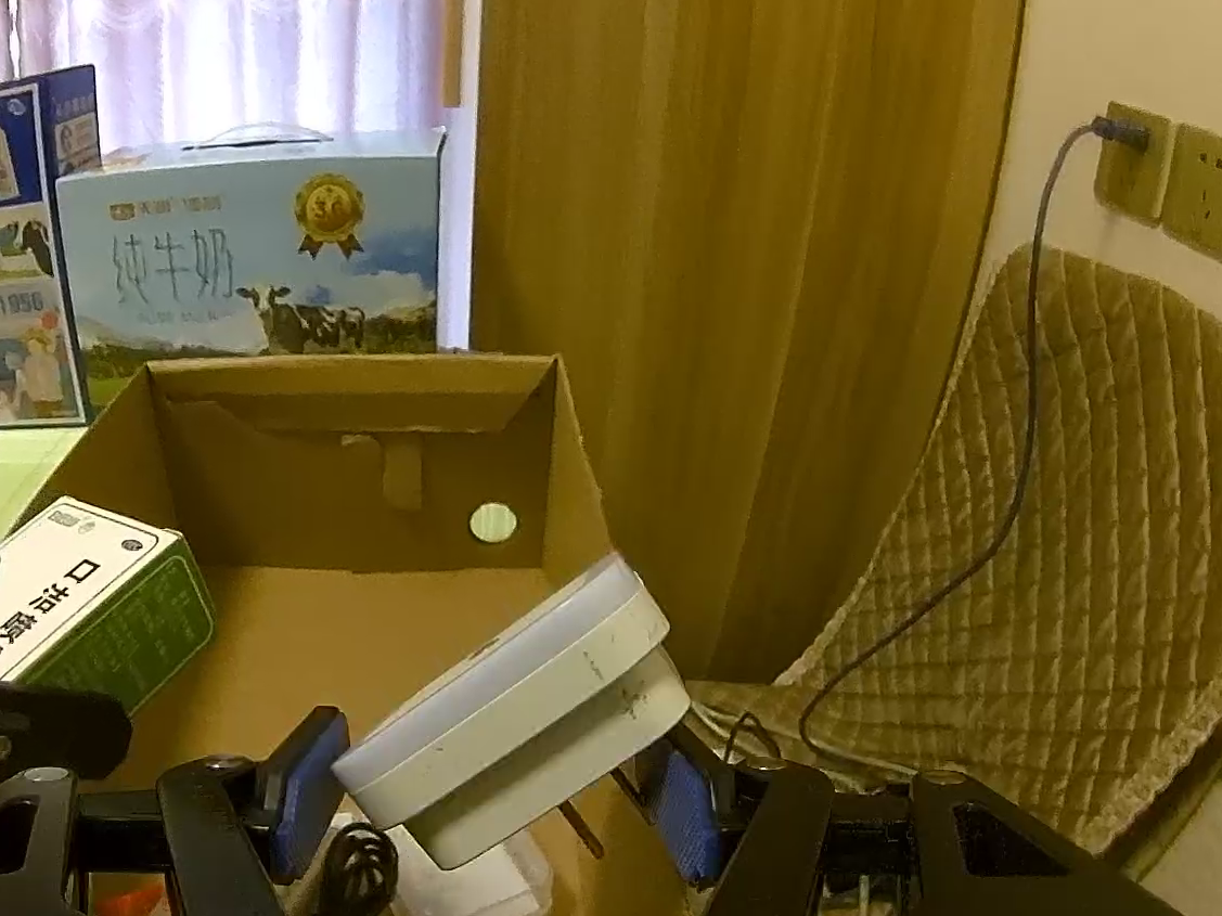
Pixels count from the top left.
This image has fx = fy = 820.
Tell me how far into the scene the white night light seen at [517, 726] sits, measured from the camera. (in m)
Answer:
approx. 0.113 meters
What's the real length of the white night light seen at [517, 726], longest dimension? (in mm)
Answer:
approx. 51 millimeters
